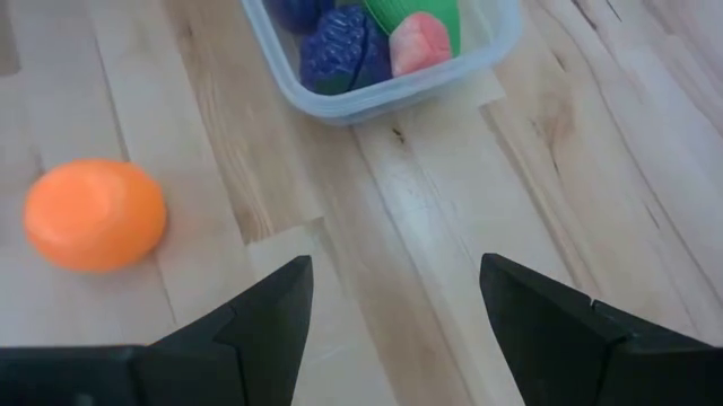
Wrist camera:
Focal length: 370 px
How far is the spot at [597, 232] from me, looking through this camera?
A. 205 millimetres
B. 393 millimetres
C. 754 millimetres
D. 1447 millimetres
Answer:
A. 205 millimetres
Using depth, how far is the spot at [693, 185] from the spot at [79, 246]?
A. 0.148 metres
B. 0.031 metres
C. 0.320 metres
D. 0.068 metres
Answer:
C. 0.320 metres
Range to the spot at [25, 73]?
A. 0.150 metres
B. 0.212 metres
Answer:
B. 0.212 metres
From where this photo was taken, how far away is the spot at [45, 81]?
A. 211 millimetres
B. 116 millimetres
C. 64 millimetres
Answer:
A. 211 millimetres
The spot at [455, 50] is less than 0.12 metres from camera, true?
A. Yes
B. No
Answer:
B. No
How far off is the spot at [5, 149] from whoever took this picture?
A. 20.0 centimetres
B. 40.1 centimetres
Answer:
A. 20.0 centimetres
